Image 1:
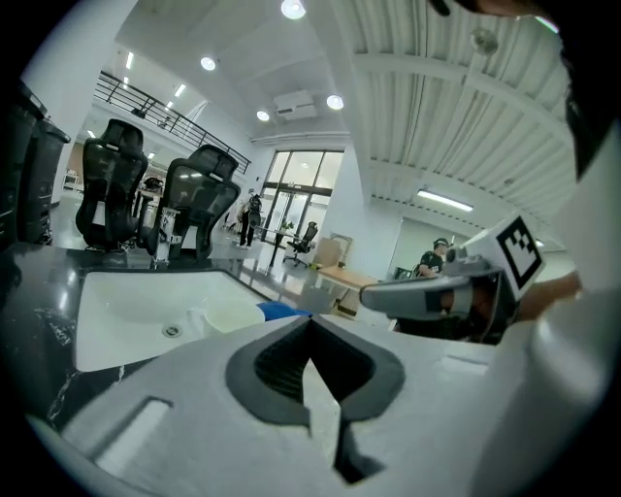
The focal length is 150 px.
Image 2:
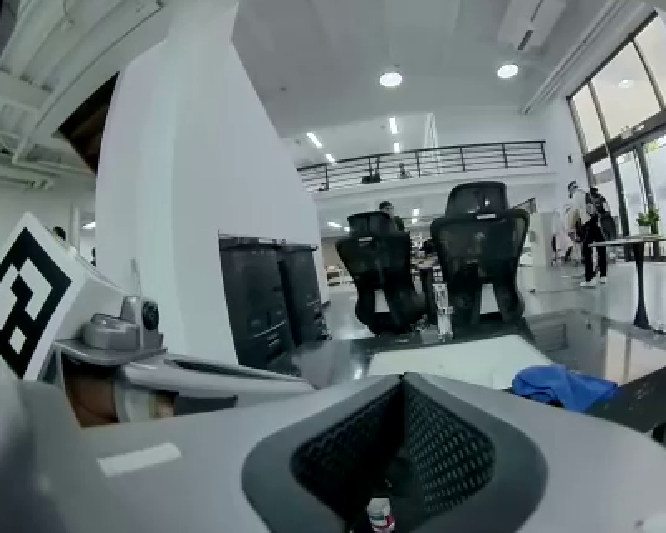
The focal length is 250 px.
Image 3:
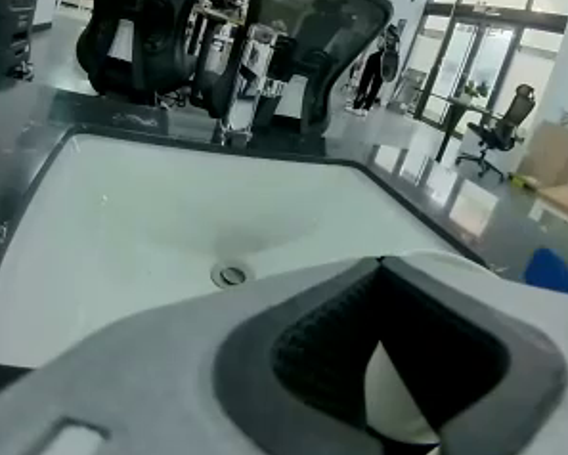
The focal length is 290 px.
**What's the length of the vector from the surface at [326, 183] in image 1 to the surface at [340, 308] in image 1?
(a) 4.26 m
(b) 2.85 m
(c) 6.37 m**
a

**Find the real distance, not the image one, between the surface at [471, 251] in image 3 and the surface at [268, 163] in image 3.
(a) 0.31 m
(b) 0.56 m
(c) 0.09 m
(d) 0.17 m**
a

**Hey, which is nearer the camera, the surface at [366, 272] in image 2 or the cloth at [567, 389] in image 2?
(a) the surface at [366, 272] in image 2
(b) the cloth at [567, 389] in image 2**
b

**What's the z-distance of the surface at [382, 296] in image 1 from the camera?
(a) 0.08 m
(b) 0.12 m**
b

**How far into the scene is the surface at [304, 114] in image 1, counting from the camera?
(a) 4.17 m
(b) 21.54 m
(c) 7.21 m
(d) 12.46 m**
a

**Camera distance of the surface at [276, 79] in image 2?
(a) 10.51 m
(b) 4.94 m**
b

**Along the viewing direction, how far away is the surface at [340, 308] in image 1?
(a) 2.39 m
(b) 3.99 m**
a

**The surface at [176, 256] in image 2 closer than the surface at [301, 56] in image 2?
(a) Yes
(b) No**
a

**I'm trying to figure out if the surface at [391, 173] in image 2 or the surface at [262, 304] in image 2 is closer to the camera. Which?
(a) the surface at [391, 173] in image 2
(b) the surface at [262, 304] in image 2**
b

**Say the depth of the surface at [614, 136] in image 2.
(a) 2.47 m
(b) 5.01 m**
a

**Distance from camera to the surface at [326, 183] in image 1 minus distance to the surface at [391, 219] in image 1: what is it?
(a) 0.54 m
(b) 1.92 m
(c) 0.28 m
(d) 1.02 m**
d

